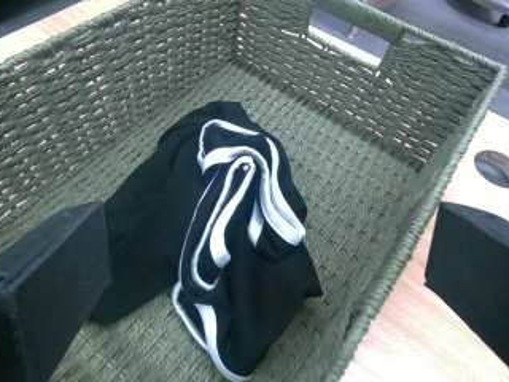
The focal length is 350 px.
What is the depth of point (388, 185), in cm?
32.7
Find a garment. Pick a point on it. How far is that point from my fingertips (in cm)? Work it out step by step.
Where the fingertips would meet: pixel (263, 217), depth: about 11.2 cm
Garment: pixel (210, 196), depth: about 23.3 cm
Forward = object depth - fingertip depth = 23.3 - 11.2 = 12.1 cm
Right of the fingertips: about -2.6 cm
Down from the fingertips: about -0.5 cm
Total distance = sqrt(forward^2 + right^2 + down^2) = sqrt(12.1^2 + (-2.6)^2 + (-0.5)^2) = 12.4 cm
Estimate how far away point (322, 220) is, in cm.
30.3
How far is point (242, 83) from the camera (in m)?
0.39
